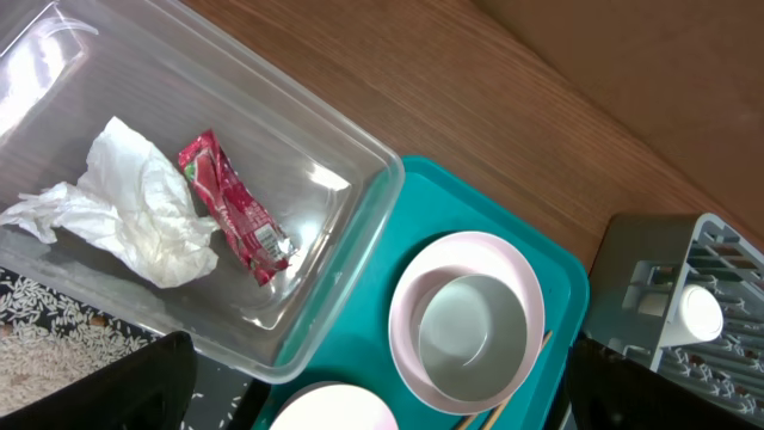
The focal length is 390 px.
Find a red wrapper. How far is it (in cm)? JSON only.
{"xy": [258, 240], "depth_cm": 33.8}
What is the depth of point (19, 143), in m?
0.297
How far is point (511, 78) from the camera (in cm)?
46.3
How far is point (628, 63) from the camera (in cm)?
43.3
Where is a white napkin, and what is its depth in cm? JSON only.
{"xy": [125, 209], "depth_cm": 28.4}
